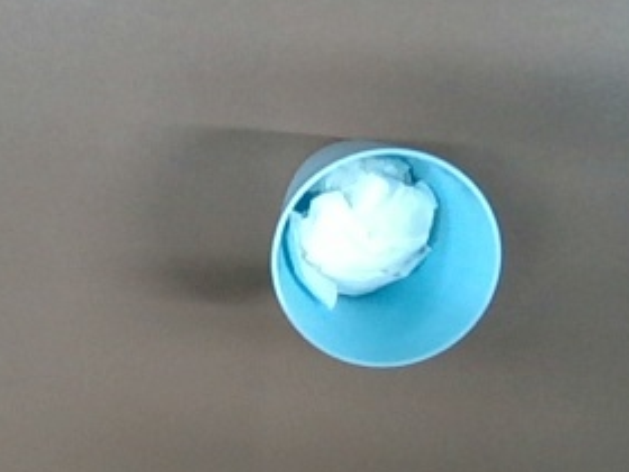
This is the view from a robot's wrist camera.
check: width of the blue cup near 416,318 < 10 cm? yes
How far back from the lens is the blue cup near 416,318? About 322 mm from the camera.
